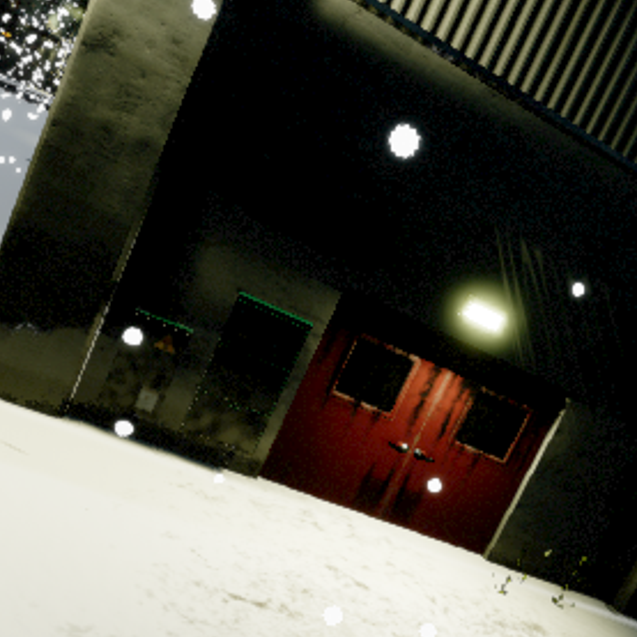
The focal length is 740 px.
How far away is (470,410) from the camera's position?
333 inches

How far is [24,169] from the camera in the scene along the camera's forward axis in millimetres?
24864

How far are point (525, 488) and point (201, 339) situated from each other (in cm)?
413

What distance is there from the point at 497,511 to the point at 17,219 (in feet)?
19.4

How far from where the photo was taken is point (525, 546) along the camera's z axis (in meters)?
8.68

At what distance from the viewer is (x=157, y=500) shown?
273 inches

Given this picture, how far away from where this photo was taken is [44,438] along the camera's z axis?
7326 millimetres

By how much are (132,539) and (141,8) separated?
4.57 meters

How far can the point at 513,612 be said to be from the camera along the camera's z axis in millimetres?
7492

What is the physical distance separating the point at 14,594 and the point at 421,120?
219 inches

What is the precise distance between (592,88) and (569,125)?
1.91 feet

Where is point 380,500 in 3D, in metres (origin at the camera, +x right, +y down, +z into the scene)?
(0.76, 2.17, 8.57)

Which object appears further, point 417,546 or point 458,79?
point 417,546

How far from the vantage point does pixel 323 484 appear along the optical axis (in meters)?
8.50

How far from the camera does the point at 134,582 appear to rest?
551cm

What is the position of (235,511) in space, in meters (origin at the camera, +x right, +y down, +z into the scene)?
(-0.76, 1.92, 7.33)

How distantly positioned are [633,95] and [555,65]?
0.95m

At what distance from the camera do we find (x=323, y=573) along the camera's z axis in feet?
22.1

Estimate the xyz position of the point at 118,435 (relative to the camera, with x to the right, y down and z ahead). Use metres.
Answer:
(-1.97, 1.26, 8.04)
